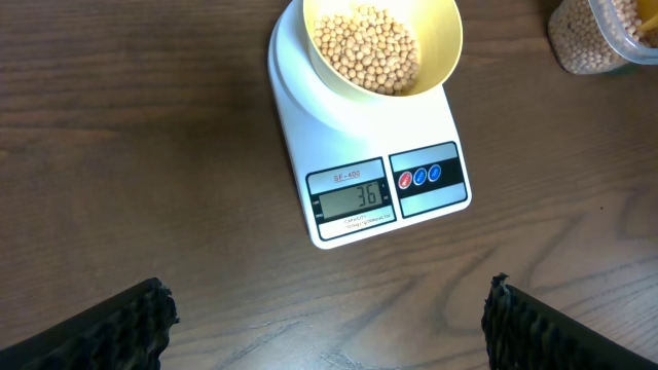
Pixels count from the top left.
Along the gripper's pointing direction, how far is the fingertip plane from the white scale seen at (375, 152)? I need it in centimetres. A rough figure will do.
Answer:
Estimated 19cm.
Going 40cm along the direction the fingers point: short of the pale yellow bowl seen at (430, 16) still? (yes/no)
Answer:
No
Tell me which way, left or right, the TCP should go for the white scale.
Answer:
Looks like right.
In gripper terms, how much left/right and up/down until the tool tip points at the pale yellow bowl? I need it in centimetres. A rough figure will do.
Answer:
The move is 8cm to the right and 8cm up.
